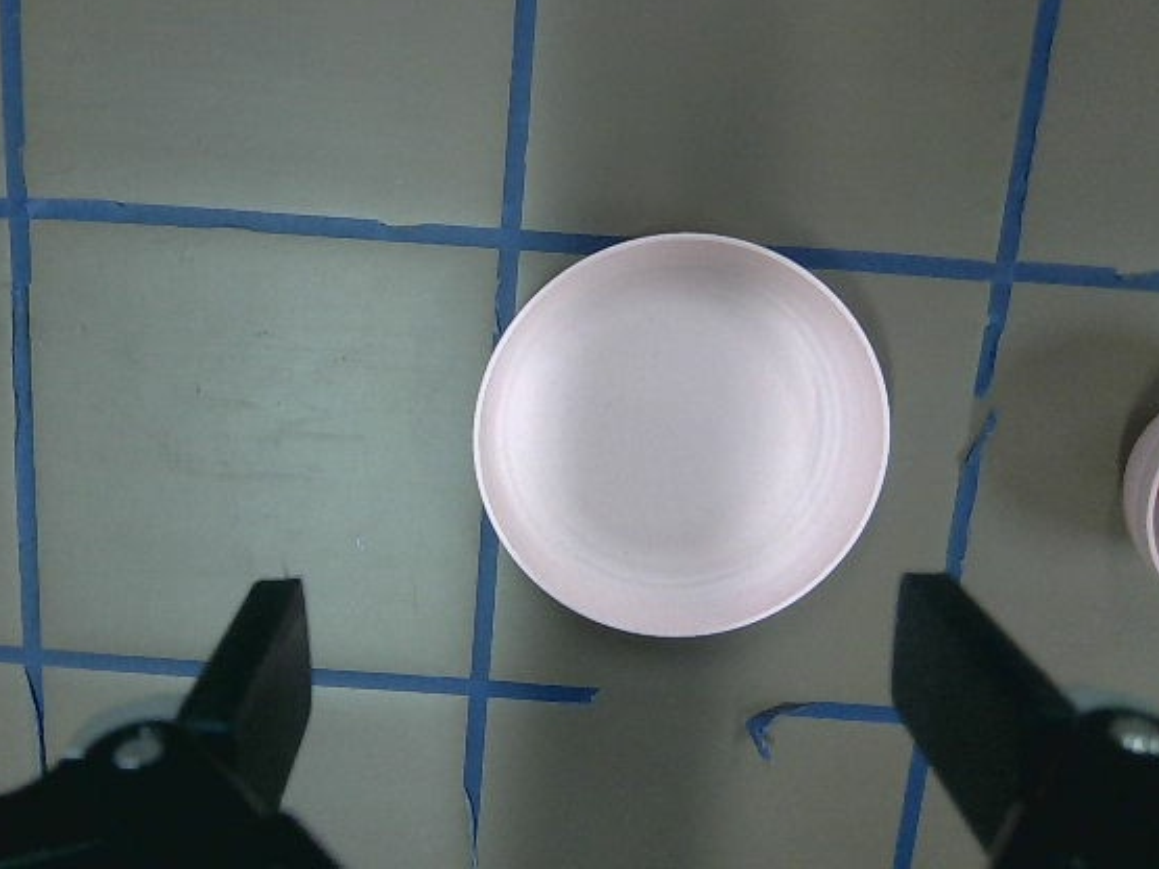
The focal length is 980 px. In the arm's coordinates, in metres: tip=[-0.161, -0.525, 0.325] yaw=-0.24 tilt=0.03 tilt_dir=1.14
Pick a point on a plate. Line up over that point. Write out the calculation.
Plate: pixel (681, 414)
Spot straight below the gripper: (563, 330)
Error right in the picture ≈ 0.058 m
Error up in the picture ≈ -0.044 m
Picture right, in the arm's axes = (cos(yaw), sin(yaw)) = (cos(-0.24), sin(-0.24)) = (0.971, -0.238)
Picture up, in the arm's axes = (-sin(yaw), cos(yaw)) = (0.238, 0.971)
Move = error right × picture right + error up × picture up = 0.058 × (0.971, -0.238) + (-0.044) × (0.238, 0.971) = (0.046, -0.057) m
New position = tip + move = (-0.161, -0.525) + (0.046, -0.057) = (-0.115, -0.582) m
Distance to move = √(0.046² + (-0.057)²) = 0.073 m
Already lined up (within 0.02 m)? 0.073 ≥ 0.02, so no
